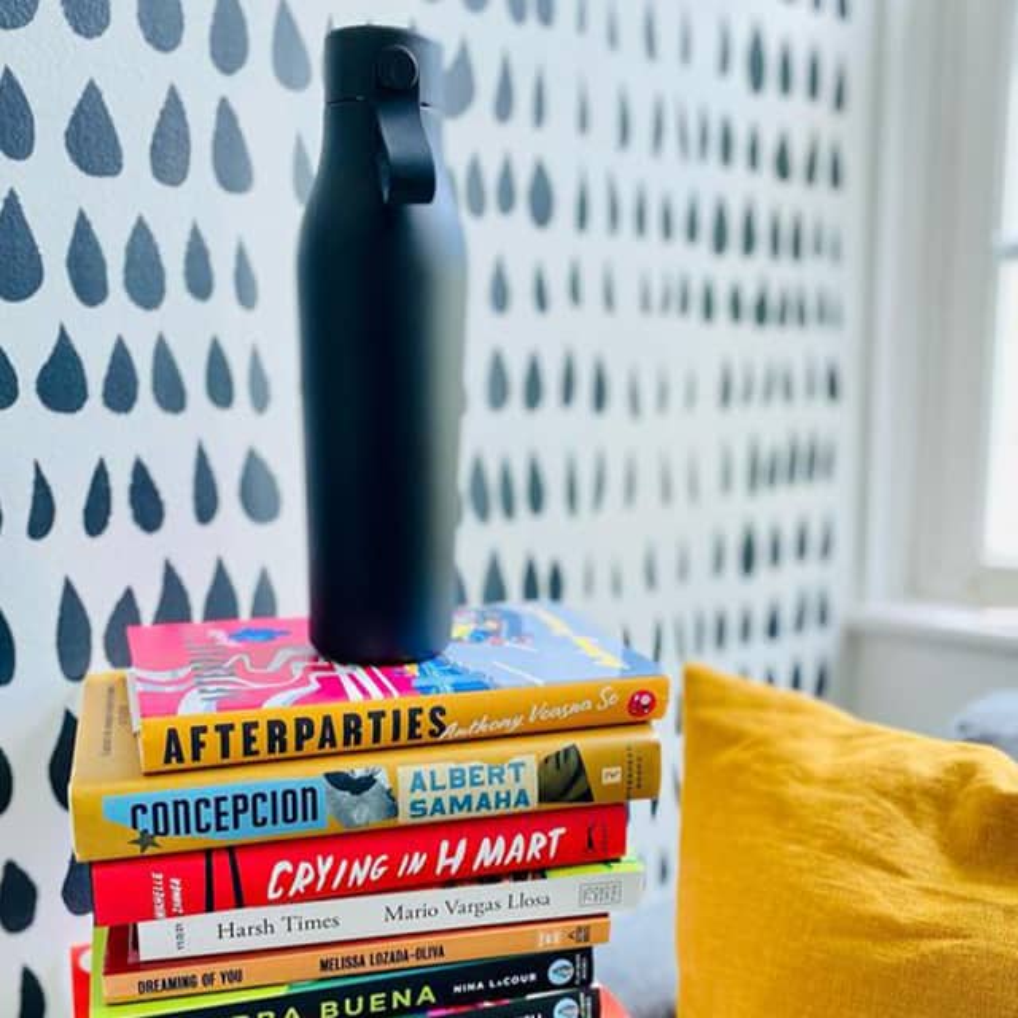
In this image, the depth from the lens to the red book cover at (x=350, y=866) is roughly 66.6 cm.
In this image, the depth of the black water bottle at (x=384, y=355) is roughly 68.8 cm.
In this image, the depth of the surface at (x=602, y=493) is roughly 95.7 cm.
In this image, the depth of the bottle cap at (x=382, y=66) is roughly 67.8 cm.
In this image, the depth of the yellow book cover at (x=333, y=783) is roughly 65.8 cm.
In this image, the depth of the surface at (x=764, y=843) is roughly 74.5 cm.
